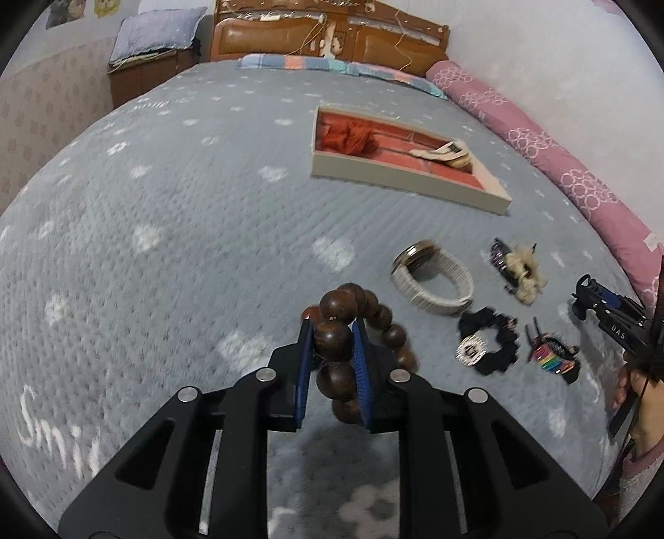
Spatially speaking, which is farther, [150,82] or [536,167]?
[150,82]

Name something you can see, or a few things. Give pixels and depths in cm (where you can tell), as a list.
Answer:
- blond braided flower clip (521, 270): 22.3 cm
- black scrunchie (494, 340): 19.5 cm
- white watch (432, 278): 23.6 cm
- dark wooden bead bracelet (333, 341)
- rainbow clip (552, 357)

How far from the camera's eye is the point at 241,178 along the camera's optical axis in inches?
11.39

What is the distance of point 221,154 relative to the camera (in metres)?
0.33

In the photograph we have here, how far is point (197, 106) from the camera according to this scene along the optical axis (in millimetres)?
486

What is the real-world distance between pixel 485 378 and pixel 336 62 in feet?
5.19

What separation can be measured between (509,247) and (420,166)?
202mm

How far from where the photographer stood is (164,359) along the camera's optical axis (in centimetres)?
13.8

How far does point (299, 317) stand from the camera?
18.5 cm

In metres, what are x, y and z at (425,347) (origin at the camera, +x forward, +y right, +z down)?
(0.186, 0.073, 0.066)

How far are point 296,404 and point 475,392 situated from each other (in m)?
0.05

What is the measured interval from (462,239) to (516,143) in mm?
958

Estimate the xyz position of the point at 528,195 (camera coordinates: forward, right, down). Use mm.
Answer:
(464, 469, -165)

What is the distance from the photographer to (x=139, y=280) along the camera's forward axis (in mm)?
171

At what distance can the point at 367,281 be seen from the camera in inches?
8.70

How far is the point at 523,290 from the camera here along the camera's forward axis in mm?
225

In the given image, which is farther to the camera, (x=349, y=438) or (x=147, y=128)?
(x=147, y=128)

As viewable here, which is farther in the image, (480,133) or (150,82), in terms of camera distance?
(150,82)
